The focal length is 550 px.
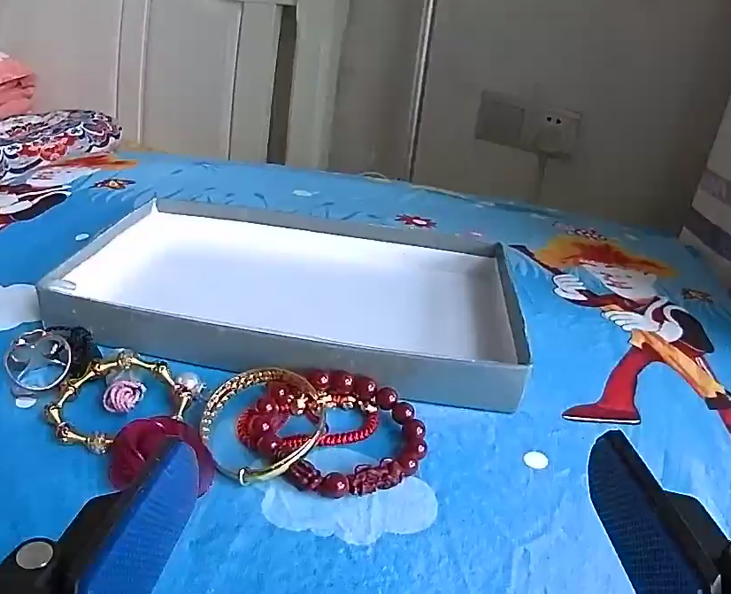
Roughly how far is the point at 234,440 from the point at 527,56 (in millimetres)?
839

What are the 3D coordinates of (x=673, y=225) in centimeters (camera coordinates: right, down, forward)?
(55.4, -13.1, 87.1)

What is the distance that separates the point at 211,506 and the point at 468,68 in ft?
2.854

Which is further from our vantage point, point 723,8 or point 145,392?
point 723,8

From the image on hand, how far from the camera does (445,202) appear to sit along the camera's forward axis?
0.618m

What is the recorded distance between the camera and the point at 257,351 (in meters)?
0.290

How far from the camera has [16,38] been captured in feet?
3.727

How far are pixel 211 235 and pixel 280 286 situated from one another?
0.317 feet

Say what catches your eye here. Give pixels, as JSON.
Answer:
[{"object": "gold bamboo bangle", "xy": [117, 405]}, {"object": "shallow grey box", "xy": [286, 334]}]

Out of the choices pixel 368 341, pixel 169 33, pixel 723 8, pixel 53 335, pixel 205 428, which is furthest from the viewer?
pixel 169 33

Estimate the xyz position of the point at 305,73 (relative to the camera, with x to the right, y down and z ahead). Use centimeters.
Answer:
(-11.0, -39.9, 92.0)

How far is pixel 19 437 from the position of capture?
0.230 meters

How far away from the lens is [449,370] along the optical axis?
0.281 m

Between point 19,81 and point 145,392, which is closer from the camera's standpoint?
point 145,392

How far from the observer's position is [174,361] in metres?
0.304

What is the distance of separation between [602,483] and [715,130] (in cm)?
93.8

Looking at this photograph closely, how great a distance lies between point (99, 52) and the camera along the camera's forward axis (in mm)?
1067

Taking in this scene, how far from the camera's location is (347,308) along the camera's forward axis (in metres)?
0.373
